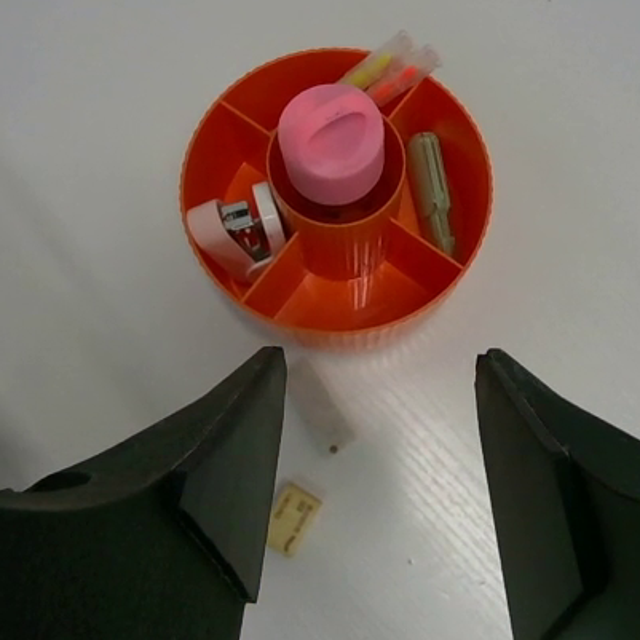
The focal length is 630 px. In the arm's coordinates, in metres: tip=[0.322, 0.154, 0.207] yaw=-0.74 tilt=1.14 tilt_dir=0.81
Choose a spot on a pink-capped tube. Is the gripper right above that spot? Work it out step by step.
Pink-capped tube: pixel (334, 144)
Spot straight below the gripper: (368, 418)
Gap right in the picture: about -0.016 m
Gap up in the picture: about 0.094 m
Picture right, in the arm's axes = (cos(yaw), sin(yaw)) = (cos(-0.74), sin(-0.74)) = (0.738, -0.674)
Picture up, in the arm's axes = (-sin(yaw), cos(yaw)) = (0.674, 0.738)
Move = gap right * picture right + gap up * picture up = -0.016 * (0.738, -0.674) + 0.094 * (0.674, 0.738) = (0.052, 0.080) m
Target = tip + move = (0.322, 0.154) + (0.052, 0.080) = (0.374, 0.234) m
Length of the move = sqrt(0.052^2 + 0.080^2) = 0.095 m
Lined up (within 0.02 m)? 0.095 >= 0.02, so no
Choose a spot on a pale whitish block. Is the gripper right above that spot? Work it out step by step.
Pale whitish block: pixel (326, 402)
Spot straight below the gripper: (368, 418)
Gap right in the picture: about -0.024 m
Gap up in the picture: about 0.009 m
Picture right, in the arm's axes = (cos(yaw), sin(yaw)) = (cos(-0.74), sin(-0.74)) = (0.738, -0.674)
Picture up, in the arm's axes = (-sin(yaw), cos(yaw)) = (0.674, 0.738)
Move = gap right * picture right + gap up * picture up = -0.024 * (0.738, -0.674) + 0.009 * (0.674, 0.738) = (-0.012, 0.023) m
Target = tip + move = (0.322, 0.154) + (-0.012, 0.023) = (0.310, 0.177) m
Length of the move = sqrt((-0.012)^2 + 0.023^2) = 0.026 m
Lined up (within 0.02 m)? 0.026 >= 0.02, so no
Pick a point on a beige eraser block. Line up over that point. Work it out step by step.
Beige eraser block: pixel (292, 519)
Spot straight below the gripper: (368, 418)
Gap right in the picture: about -0.041 m
Gap up in the picture: about -0.054 m
Picture right, in the arm's axes = (cos(yaw), sin(yaw)) = (cos(-0.74), sin(-0.74)) = (0.738, -0.674)
Picture up, in the arm's axes = (-sin(yaw), cos(yaw)) = (0.674, 0.738)
Move = gap right * picture right + gap up * picture up = -0.041 * (0.738, -0.674) + (-0.054) * (0.674, 0.738) = (-0.067, -0.012) m
Target = tip + move = (0.322, 0.154) + (-0.067, -0.012) = (0.255, 0.142) m
Length of the move = sqrt((-0.067)^2 + (-0.012)^2) = 0.068 m
Lined up to begin with (within 0.02 m)? 0.068 >= 0.02, so no
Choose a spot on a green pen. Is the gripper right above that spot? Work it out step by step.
Green pen: pixel (431, 190)
Spot straight below the gripper: (368, 418)
Gap right in the picture: about 0.034 m
Gap up in the picture: about 0.119 m
Picture right, in the arm's axes = (cos(yaw), sin(yaw)) = (cos(-0.74), sin(-0.74)) = (0.738, -0.674)
Picture up, in the arm's axes = (-sin(yaw), cos(yaw)) = (0.674, 0.738)
Move = gap right * picture right + gap up * picture up = 0.034 * (0.738, -0.674) + 0.119 * (0.674, 0.738) = (0.105, 0.065) m
Target = tip + move = (0.322, 0.154) + (0.105, 0.065) = (0.427, 0.219) m
Length of the move = sqrt(0.105^2 + 0.065^2) = 0.123 m
Lined up (within 0.02 m)? 0.123 >= 0.02, so no
